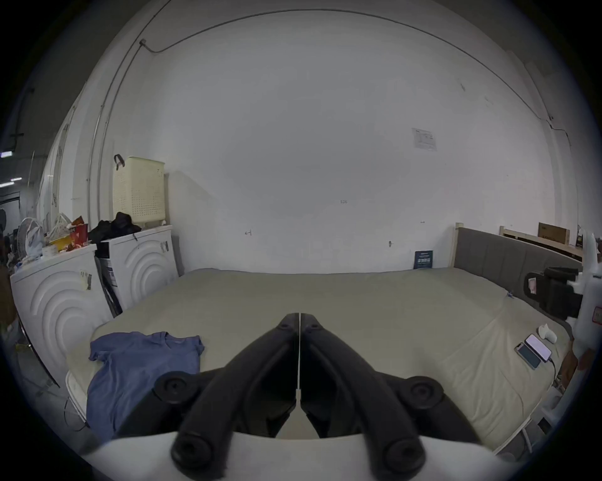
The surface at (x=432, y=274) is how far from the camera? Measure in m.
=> 0.951
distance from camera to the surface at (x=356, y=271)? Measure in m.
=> 1.179
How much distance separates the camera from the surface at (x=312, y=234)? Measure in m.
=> 1.144
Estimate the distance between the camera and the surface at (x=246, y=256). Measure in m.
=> 1.196
